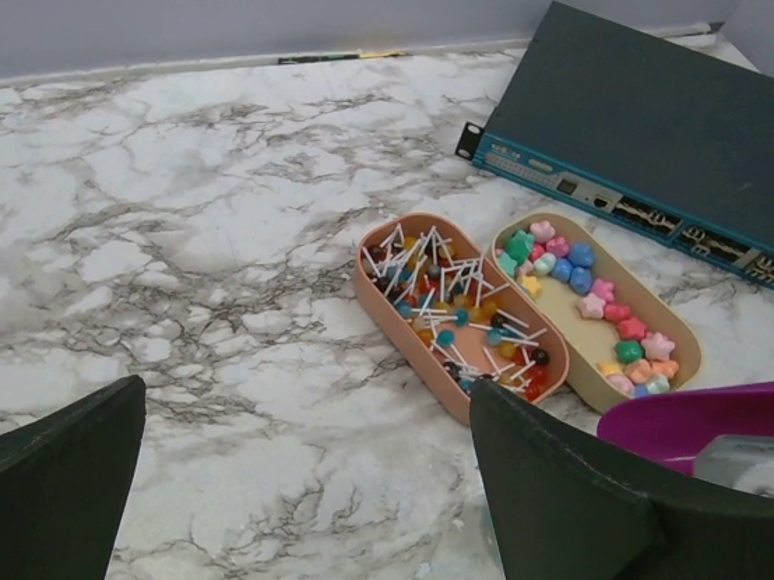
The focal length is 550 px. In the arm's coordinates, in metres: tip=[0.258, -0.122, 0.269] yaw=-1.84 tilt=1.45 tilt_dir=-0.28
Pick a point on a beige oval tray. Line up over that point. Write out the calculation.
Beige oval tray: pixel (593, 340)
Going straight down, the gripper lands at: (281, 559)
Offset right in the picture: about 0.261 m
Offset up in the picture: about 0.179 m
Picture right, in the arm's axes = (cos(yaw), sin(yaw)) = (cos(-1.84), sin(-1.84)) = (-0.266, -0.964)
Picture up, in the arm's axes = (-sin(yaw), cos(yaw)) = (0.964, -0.266)
Move = offset right * picture right + offset up * picture up = 0.261 * (-0.266, -0.964) + 0.179 * (0.964, -0.266) = (0.103, -0.299) m
New position = tip + move = (0.258, -0.122) + (0.103, -0.299) = (0.361, -0.421) m
Length of the move = sqrt(0.103^2 + (-0.299)^2) = 0.316 m
Lined up to begin with (within 0.02 m)? 0.316 >= 0.02, so no
